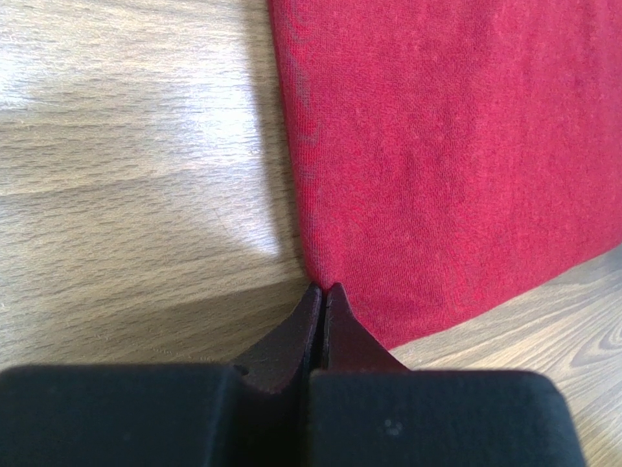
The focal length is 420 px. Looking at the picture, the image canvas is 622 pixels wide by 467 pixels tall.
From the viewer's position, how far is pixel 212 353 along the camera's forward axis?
13.9cm

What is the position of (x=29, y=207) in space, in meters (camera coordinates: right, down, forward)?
(-0.070, -0.006, 0.110)

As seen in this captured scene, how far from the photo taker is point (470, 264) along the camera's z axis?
0.586 feet

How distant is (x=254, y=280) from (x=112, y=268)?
0.140ft

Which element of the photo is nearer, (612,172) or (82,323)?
(82,323)

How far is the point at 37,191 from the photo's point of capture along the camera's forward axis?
0.361ft

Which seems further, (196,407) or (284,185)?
(284,185)

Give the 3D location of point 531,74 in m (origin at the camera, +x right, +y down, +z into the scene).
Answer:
(0.101, -0.073, 0.185)

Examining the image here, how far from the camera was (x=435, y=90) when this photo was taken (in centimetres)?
15.9

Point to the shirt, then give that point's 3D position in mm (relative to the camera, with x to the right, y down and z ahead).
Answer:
(472, 146), at (68, -36, 172)

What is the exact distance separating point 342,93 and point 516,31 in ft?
0.304

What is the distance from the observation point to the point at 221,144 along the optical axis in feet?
0.426

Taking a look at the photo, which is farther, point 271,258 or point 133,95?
point 271,258

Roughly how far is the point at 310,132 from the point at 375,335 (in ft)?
0.262

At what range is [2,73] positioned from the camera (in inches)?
4.07

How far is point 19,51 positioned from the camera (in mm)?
104

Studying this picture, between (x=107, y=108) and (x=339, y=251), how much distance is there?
0.082m

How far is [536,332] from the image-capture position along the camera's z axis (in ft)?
0.759
